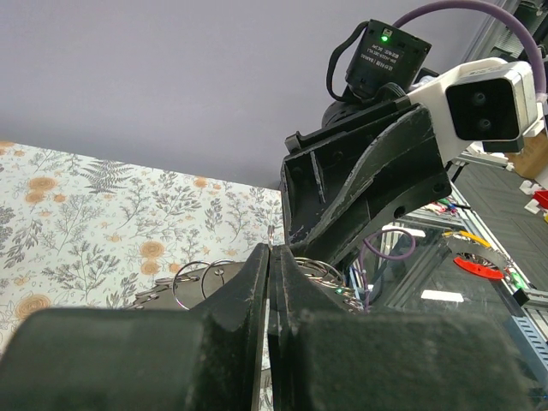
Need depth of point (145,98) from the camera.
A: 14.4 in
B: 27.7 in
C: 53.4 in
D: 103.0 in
B
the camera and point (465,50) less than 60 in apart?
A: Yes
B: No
A
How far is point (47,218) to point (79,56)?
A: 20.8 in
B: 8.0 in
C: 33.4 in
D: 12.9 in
D
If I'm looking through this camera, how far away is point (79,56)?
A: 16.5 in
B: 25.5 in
B
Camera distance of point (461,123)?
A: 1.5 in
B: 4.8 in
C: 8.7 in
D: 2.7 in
C
